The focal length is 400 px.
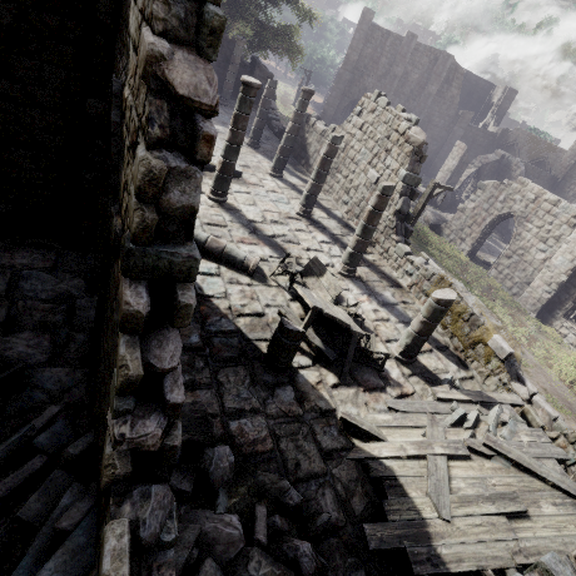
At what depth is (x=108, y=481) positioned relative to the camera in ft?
13.4

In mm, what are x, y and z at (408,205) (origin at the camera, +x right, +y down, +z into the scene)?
(4548, -3095, 14513)

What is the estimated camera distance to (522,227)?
2202cm

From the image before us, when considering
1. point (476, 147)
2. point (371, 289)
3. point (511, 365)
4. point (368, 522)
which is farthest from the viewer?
point (476, 147)

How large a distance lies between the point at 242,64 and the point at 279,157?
13.2 m

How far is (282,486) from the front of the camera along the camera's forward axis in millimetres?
6243

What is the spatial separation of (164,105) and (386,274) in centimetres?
1124

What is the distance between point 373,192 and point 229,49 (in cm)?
1674

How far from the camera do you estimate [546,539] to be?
253 inches

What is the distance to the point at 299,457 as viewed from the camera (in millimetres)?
7113

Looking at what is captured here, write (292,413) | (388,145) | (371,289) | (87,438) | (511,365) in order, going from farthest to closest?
(388,145) → (371,289) → (511,365) → (292,413) → (87,438)

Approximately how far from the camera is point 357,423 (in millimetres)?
7953

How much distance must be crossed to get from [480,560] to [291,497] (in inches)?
120

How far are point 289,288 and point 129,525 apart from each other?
7687 mm

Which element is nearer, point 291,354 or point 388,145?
point 291,354

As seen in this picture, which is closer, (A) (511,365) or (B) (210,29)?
(B) (210,29)

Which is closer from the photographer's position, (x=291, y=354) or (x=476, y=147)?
(x=291, y=354)

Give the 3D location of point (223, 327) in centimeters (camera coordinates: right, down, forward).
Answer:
(-137, 84, 899)

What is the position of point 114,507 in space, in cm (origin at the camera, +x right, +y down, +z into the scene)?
(-160, 204, 402)

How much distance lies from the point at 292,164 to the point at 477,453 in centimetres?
1618

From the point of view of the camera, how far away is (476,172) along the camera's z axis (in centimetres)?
3333

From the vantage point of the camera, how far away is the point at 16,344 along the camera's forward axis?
6.98 metres

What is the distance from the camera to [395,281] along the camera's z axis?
14.0 metres
